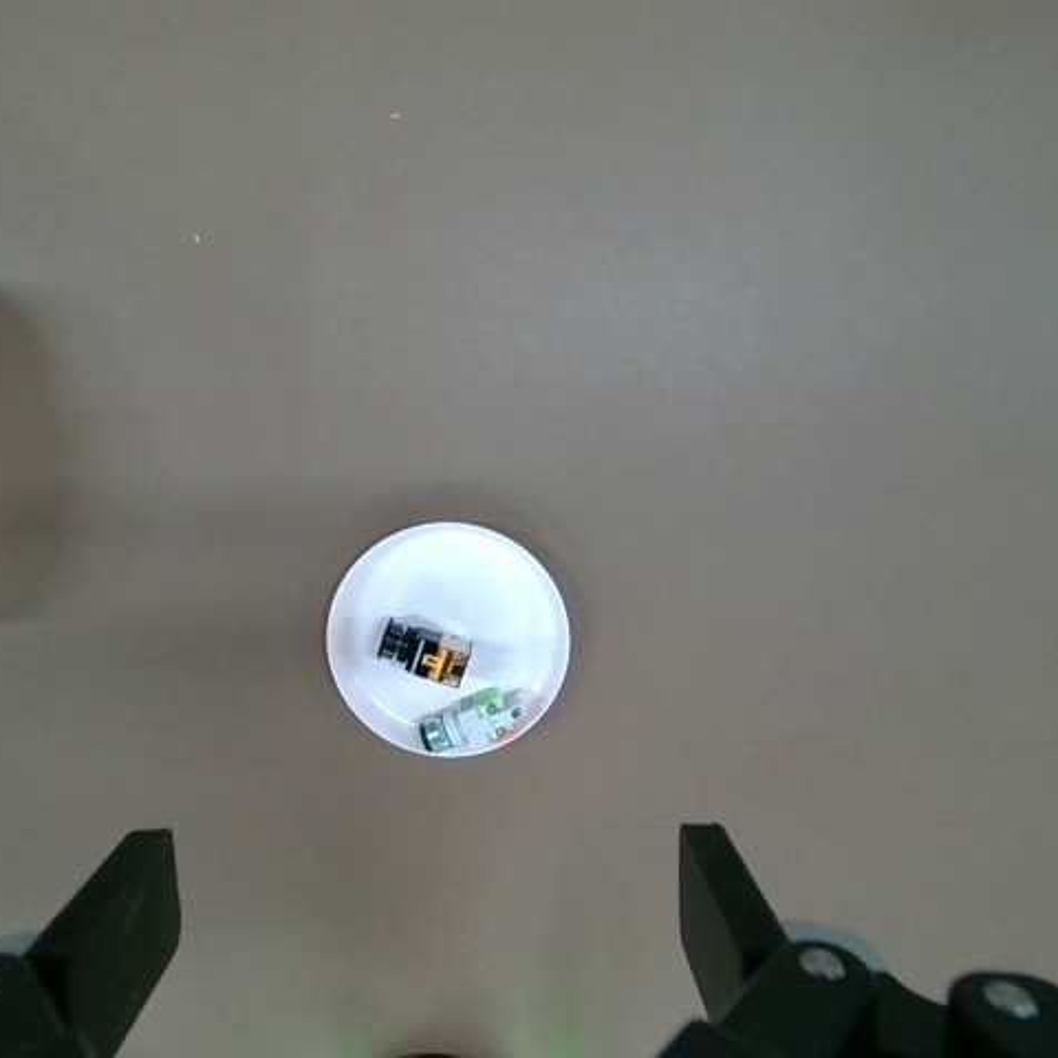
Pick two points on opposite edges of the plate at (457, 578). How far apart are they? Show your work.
Actual size ≈ 18.5 cm
Opposite edges: (327, 640), (569, 640)
Size in the image = 569 - 327 = 242 px
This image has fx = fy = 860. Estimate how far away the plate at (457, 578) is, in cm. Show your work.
Depth = focal length × actual size / size in the image = 860 × 18.5 / 242 = 65.7 cm
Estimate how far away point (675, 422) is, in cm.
63.3
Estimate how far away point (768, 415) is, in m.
0.631
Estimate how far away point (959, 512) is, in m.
0.640
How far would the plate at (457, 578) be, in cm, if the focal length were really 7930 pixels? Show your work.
Depth = focal length × actual size / size in the image = 7930 × 18.5 / 242 = 606.2 cm
